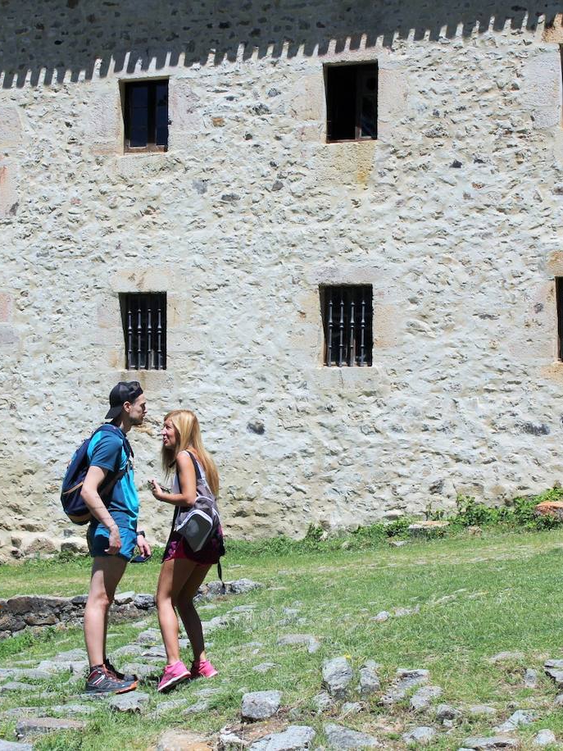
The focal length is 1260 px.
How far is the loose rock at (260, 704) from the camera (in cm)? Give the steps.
Edges: (240, 705), (280, 705)
Actual size ≈ 19.4 cm
Size in the image = 280 − 240 = 40 px
Distance = focal length × actual size / size in the image = 1260 × 19.4 / 40 = 611.1 cm
